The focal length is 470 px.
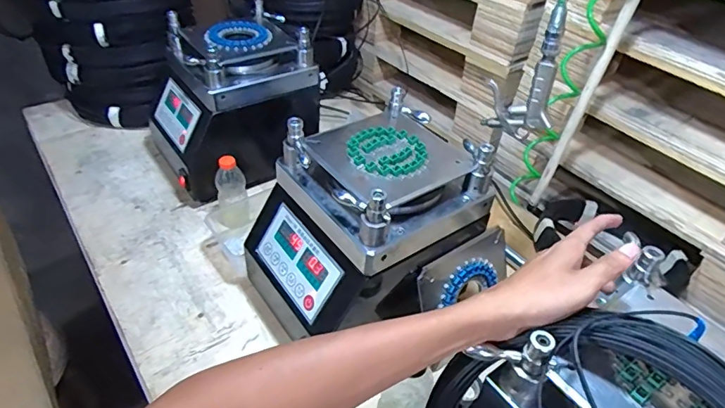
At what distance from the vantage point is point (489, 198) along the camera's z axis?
623 millimetres

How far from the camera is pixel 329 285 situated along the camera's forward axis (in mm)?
585

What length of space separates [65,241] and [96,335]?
384 mm

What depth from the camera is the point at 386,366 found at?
363 millimetres

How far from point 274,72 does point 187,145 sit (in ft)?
0.687

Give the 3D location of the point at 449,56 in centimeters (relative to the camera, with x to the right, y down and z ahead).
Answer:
(25.3, -43.0, 136.9)

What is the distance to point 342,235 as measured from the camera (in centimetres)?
56.1

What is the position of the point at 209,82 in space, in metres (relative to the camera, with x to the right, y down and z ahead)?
(-0.258, -0.204, 0.791)

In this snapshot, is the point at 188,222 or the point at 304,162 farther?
the point at 188,222

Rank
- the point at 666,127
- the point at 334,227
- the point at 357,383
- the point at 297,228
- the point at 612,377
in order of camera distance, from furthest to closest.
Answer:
the point at 666,127 → the point at 297,228 → the point at 334,227 → the point at 612,377 → the point at 357,383

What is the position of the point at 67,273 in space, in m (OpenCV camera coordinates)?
(-1.089, 0.256, 1.732)

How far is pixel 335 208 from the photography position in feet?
1.892

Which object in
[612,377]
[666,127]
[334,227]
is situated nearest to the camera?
[612,377]

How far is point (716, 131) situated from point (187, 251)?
955 mm

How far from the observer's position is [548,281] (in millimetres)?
389

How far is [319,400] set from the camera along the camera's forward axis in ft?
1.123

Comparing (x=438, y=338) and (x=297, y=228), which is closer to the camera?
(x=438, y=338)

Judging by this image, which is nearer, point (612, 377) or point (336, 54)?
point (612, 377)

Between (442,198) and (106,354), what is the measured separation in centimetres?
143.1

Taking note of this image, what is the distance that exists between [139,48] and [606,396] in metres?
1.007

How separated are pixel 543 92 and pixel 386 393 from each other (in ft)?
1.484

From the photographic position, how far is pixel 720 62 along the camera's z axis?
0.744m

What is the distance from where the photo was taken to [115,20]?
933mm
